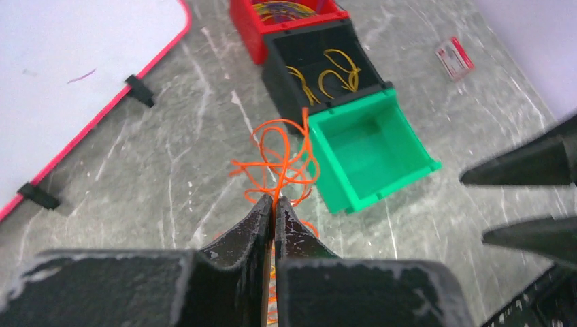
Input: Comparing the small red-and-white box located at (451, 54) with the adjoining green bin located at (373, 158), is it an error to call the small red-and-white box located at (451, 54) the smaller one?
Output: no
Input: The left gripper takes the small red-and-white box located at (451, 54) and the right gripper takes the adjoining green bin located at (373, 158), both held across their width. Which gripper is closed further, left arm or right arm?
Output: left arm
